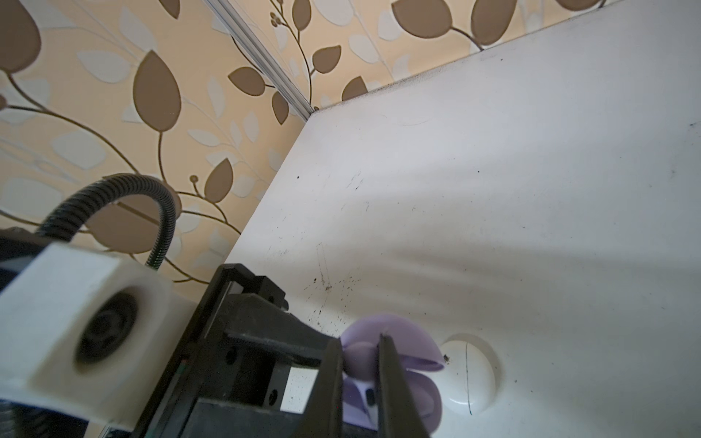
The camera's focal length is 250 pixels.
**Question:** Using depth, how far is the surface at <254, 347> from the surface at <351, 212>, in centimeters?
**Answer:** roughly 28.8 centimeters

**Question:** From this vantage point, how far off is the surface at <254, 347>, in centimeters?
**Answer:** roughly 12.9 centimeters

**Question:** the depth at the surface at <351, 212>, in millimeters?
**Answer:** roughly 406 millimeters

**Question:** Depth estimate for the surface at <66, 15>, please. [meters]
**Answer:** roughly 0.426 meters

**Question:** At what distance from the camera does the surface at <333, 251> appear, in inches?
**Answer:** roughly 15.1 inches

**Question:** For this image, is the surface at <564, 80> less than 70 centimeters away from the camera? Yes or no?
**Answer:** yes

